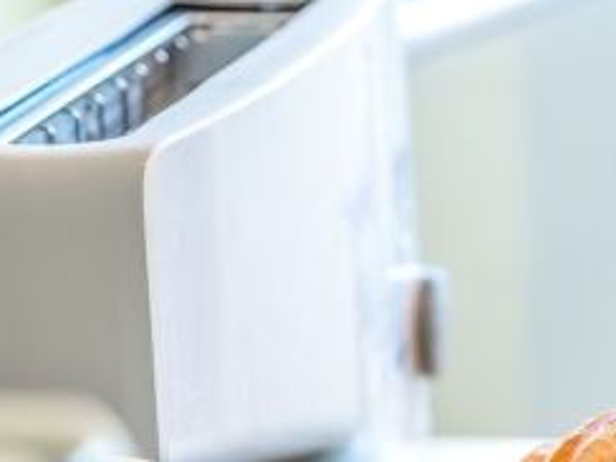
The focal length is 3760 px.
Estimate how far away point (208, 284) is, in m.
1.26
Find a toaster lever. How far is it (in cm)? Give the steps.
Position in the image: (422, 316)
Opposite edges: (420, 266), (425, 374)
Apparent size = √((425 − 420)² + (374 − 266)²) = 108 px
Physical size ≈ 4.5 cm
Distance = focal length × physical size ÷ apparent size = 3760 × 4.5 ÷ 108 = 156.7 cm
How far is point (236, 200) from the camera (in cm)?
128.6
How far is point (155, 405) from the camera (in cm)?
122.7
